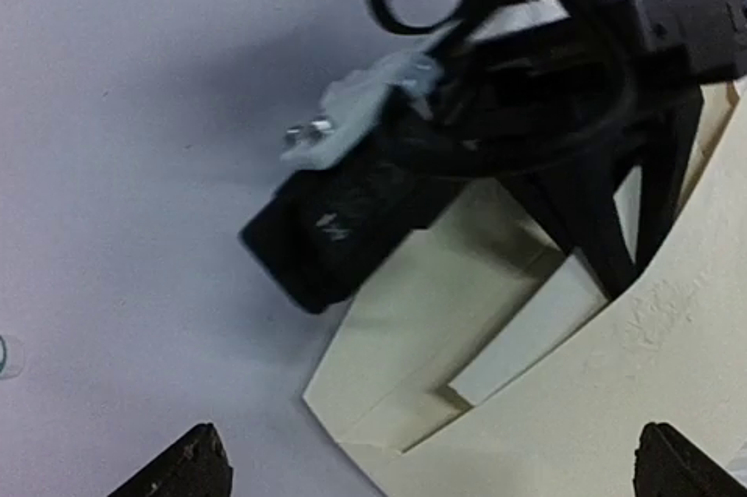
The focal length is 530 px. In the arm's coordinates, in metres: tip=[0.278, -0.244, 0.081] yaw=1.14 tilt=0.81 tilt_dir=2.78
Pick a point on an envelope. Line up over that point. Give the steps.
Envelope: at (515, 479)
Where the gripper would land: (453, 428)
Error right in the picture: about 0.020 m
Error up in the picture: about -0.018 m
Picture right, in the arm's axes = (cos(yaw), sin(yaw)) = (cos(1.14), sin(1.14)) = (0.418, 0.909)
Picture up, in the arm's axes = (-sin(yaw), cos(yaw)) = (-0.909, 0.418)
Move = error right * picture right + error up * picture up = 0.020 * (0.418, 0.909) + (-0.018) * (-0.909, 0.418) = (0.025, 0.011) m
Target = tip + move = (0.278, -0.244) + (0.025, 0.011) = (0.303, -0.233) m
Distance to move = sqrt(0.025^2 + 0.011^2) = 0.027 m
Lined up before moving (within 0.02 m)? 0.027 >= 0.02, so no
